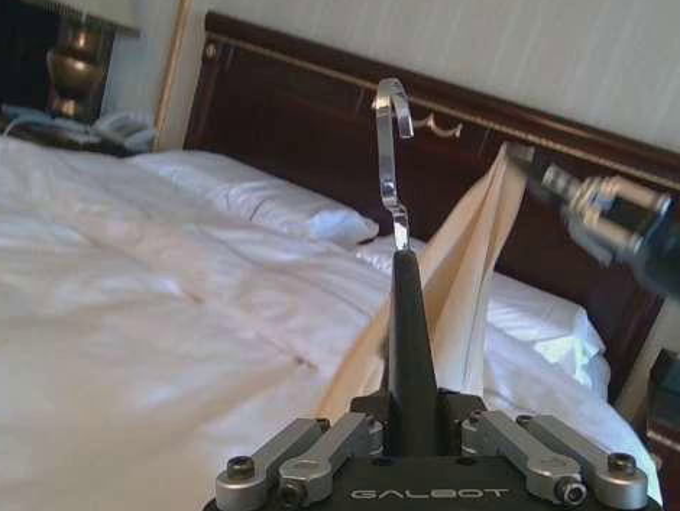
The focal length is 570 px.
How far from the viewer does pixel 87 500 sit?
0.573m

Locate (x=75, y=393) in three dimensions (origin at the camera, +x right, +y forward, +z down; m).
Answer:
(-0.328, 0.728, 0.172)

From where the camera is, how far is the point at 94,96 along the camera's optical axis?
255.3 centimetres

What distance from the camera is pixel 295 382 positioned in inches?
35.16

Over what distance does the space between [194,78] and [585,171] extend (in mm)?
1618

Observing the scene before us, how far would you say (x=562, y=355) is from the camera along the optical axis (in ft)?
4.496

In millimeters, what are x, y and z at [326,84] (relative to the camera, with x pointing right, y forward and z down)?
(-46, 2107, -620)

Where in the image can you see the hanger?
[387, 161]

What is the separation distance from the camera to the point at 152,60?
255.5 cm

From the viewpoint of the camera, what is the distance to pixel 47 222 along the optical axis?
1.258 m

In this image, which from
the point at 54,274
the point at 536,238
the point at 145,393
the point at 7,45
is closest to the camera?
the point at 145,393

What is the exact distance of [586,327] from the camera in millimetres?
1579

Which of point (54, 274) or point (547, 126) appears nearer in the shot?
point (54, 274)

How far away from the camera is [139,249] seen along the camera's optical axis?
1.194 meters

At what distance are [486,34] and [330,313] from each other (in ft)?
4.149

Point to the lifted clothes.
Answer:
[475, 271]

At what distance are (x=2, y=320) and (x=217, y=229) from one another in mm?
565

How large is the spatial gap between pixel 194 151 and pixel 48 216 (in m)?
1.147

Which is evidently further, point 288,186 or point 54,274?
point 288,186
